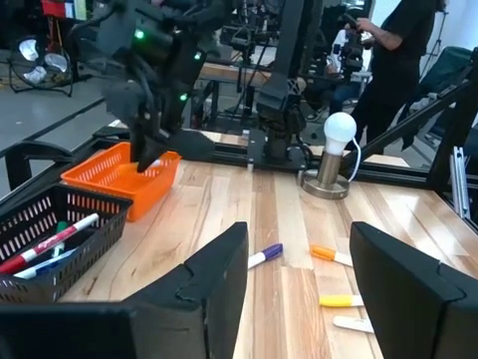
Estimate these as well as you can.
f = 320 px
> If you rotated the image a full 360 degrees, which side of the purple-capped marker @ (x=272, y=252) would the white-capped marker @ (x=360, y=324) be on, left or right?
right
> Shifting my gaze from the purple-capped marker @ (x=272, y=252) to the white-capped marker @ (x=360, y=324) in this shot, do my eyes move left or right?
right
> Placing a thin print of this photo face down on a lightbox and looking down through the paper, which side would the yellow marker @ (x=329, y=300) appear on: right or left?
left
